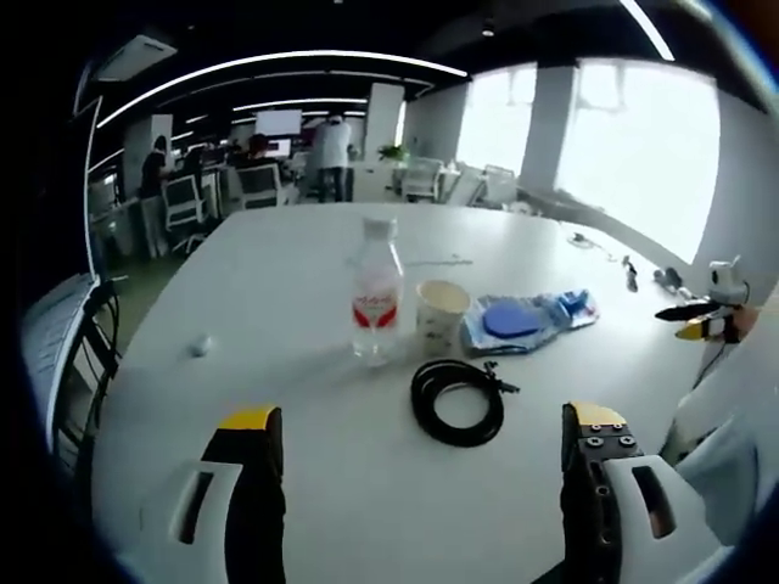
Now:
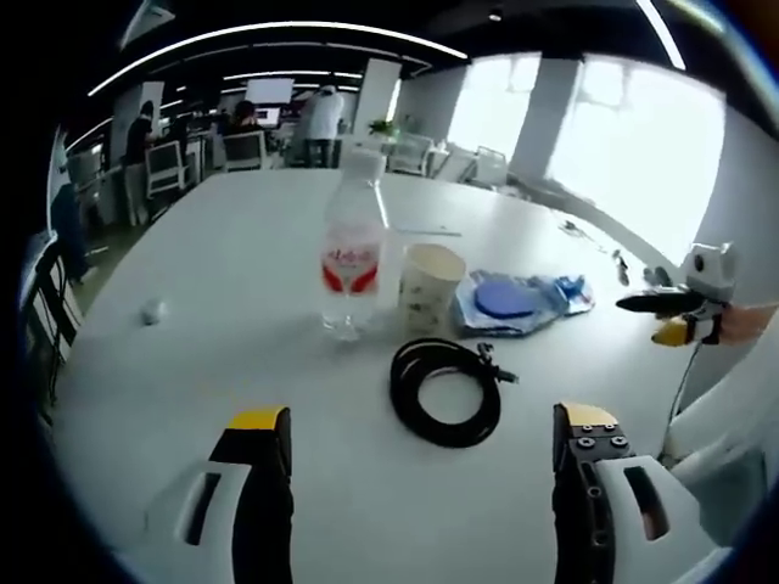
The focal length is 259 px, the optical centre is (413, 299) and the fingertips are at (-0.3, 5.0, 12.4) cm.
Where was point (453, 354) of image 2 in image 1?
[463, 372]
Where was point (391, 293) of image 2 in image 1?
[410, 325]
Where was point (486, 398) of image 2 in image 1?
[491, 406]
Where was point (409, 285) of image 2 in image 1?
[424, 317]
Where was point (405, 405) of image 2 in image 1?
[424, 415]
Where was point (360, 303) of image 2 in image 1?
[385, 335]
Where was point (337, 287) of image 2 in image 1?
[365, 324]
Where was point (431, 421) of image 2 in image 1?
[446, 427]
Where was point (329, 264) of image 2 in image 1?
[358, 306]
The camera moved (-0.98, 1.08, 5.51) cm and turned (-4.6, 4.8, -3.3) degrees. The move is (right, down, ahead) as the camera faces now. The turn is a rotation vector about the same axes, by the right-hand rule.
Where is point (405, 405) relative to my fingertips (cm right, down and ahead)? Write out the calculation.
Same point in image 1: (424, 415)
Lens distortion: too large to triangulate
Estimated depth ≈ 20.5 cm
Right of the camera ≈ -0.7 cm
Down from the camera ≈ 8.9 cm
Offset = (right, down, depth) − fingertips = (-0.7, 8.9, 20.5) − (-0.3, 5.0, 12.4) = (-0.4, 3.9, 8.1) cm
Between the fingers? no
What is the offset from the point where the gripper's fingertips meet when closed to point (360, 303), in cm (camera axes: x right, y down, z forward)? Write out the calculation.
Same point in image 1: (385, 335)
Lens distortion: small
Without the rotation = (385, 335) rotated by (4.6, -4.8, 3.3) degrees = (362, 312)
Parallax in y = 312 − 303 = 9 px, too small to triangulate
Estimated depth ≈ 22.8 cm
Right of the camera = (x − centre x) × depth / focal length = (360 − 413) × 22.8 / 259 = -4.7 cm
Down from the camera = (y − centre y) × depth / focal length = (303 − 299) × 22.8 / 259 = 0.4 cm
Offset = (right, down, depth) − fingertips = (-4.7, 0.4, 22.8) − (-0.3, 5.0, 12.4) = (-4.4, -4.6, 10.4) cm
Between the fingers? no
